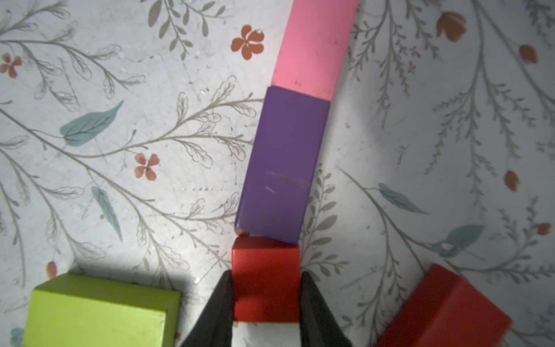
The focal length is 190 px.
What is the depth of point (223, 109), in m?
0.098
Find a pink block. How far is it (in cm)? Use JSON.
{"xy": [315, 45], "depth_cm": 8.4}
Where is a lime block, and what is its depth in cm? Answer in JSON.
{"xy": [96, 315], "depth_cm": 8.3}
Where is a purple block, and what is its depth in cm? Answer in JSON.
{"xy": [279, 165], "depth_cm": 8.3}
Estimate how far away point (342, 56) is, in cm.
8.4
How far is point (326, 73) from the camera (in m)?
0.084
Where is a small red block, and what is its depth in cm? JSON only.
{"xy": [265, 269], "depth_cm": 8.4}
